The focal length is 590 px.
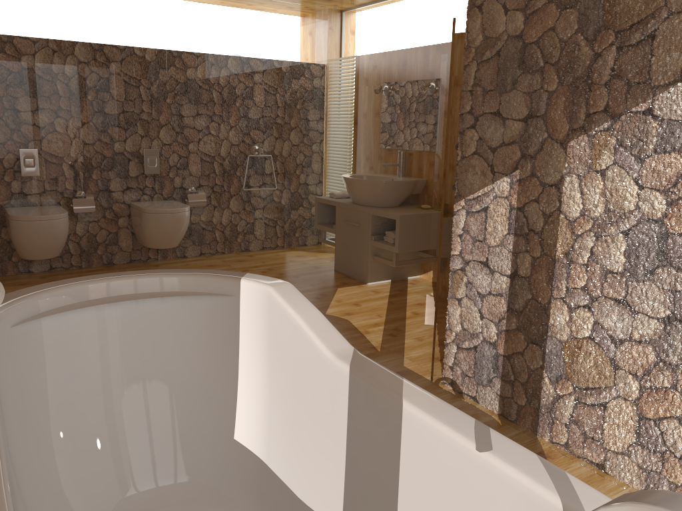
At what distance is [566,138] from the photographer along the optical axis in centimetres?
201

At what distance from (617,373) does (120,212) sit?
3938 mm

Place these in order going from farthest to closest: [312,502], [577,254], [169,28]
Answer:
1. [169,28]
2. [577,254]
3. [312,502]

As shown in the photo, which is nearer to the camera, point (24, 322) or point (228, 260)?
point (24, 322)

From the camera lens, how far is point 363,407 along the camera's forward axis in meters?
1.34

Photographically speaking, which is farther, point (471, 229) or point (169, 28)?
point (169, 28)

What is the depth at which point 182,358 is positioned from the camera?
183 centimetres

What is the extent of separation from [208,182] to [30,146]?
54.4 inches

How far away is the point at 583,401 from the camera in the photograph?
2053 millimetres

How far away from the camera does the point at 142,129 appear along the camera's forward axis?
4704 millimetres

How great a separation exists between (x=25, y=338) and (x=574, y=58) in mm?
1862

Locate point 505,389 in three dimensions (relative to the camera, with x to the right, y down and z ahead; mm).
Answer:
(655, 535, 2355)

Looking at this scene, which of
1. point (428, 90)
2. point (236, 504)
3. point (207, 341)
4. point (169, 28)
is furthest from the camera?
point (169, 28)

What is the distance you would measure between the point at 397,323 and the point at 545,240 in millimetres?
1561

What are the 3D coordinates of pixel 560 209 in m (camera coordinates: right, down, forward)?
(0.76, -0.16, 2.06)

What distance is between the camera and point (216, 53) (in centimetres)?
490

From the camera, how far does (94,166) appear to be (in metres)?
4.56

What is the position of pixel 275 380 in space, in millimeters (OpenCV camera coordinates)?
(-188, 360, 1694)

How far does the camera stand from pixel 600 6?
1863 millimetres

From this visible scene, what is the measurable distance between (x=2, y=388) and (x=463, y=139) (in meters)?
1.83

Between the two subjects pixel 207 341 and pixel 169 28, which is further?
pixel 169 28

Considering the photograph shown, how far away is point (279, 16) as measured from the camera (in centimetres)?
514

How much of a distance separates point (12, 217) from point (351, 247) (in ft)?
7.75
